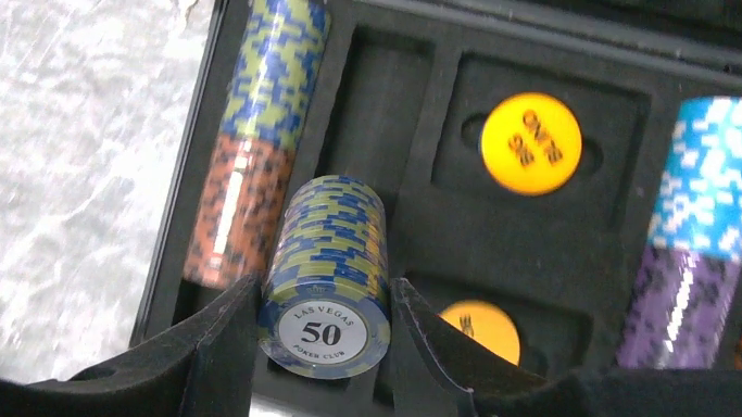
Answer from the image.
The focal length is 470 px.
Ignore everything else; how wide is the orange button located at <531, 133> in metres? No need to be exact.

0.05 m

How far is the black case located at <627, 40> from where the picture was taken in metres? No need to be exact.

0.22 m

